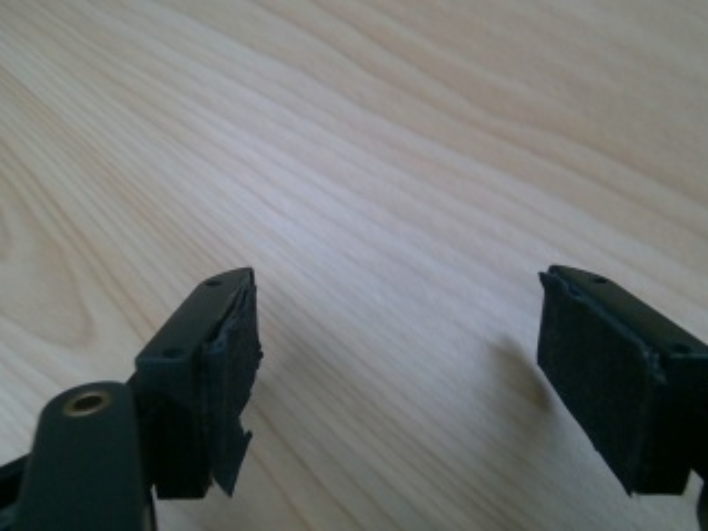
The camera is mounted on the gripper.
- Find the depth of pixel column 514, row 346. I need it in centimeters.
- 11.4 centimeters.
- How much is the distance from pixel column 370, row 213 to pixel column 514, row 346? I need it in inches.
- 2.0 inches.
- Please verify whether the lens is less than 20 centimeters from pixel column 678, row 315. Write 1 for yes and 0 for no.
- 1
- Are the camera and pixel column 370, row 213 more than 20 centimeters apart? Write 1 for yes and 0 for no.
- 0
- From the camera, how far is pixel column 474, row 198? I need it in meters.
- 0.134 meters.
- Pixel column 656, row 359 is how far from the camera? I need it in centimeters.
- 6.3 centimeters.
